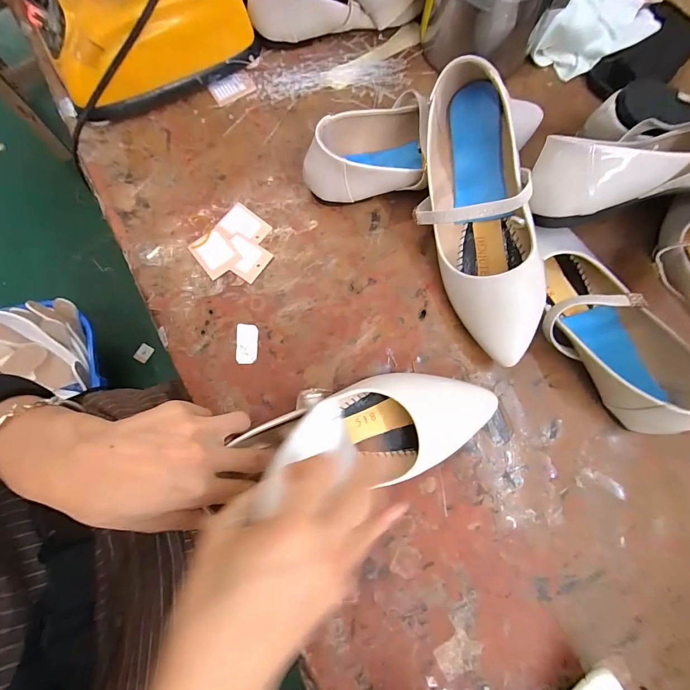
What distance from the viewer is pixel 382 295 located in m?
0.36

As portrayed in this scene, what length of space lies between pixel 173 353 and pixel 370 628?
0.31 meters

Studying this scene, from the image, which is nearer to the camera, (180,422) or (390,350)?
(180,422)

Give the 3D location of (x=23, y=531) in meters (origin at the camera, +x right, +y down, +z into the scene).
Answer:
(-0.245, 0.142, 0.267)

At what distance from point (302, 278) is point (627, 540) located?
397 millimetres

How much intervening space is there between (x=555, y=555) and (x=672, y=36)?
62.3 centimetres

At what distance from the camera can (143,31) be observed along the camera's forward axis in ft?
1.12

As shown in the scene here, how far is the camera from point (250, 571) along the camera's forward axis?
0.17m

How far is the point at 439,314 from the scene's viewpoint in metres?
0.36

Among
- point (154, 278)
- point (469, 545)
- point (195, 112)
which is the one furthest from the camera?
point (195, 112)

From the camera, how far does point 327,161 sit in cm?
32.4

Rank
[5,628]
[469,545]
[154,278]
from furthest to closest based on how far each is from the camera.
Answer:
[154,278], [469,545], [5,628]

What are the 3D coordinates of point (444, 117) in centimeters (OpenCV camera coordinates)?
(9.3, -21.4, 33.0)

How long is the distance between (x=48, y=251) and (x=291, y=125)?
153.5 centimetres

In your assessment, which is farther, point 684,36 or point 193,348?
point 684,36

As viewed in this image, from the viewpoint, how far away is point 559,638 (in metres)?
0.31

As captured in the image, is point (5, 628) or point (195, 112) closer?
point (5, 628)

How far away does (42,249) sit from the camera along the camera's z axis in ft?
4.65

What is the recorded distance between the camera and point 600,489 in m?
0.33

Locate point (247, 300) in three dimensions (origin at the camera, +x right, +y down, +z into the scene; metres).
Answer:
(-0.100, -0.046, 0.358)

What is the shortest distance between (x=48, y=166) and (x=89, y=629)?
165.2 cm

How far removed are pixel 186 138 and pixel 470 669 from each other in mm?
593

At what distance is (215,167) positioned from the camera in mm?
390
